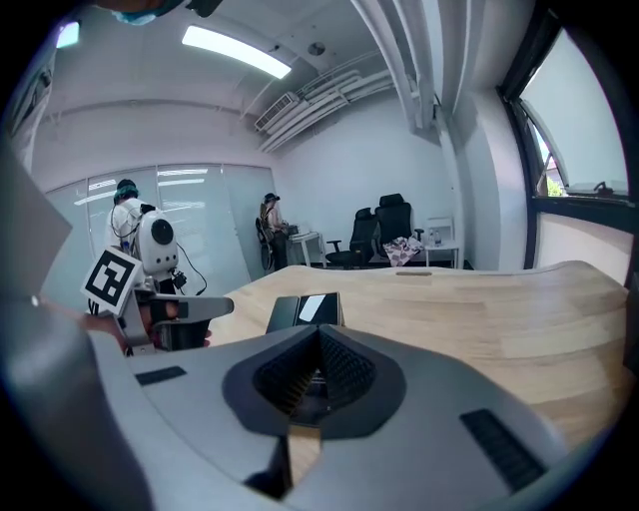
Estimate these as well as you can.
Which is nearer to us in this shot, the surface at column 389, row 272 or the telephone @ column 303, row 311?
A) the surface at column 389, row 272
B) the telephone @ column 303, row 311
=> B
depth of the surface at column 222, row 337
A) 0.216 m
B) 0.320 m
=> B
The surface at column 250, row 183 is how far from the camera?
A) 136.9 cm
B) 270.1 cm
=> B
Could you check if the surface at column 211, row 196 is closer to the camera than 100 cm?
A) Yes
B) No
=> B
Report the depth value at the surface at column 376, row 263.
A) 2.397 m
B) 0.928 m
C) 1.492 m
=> A
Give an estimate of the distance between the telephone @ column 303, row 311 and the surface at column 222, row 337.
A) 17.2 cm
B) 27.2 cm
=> B
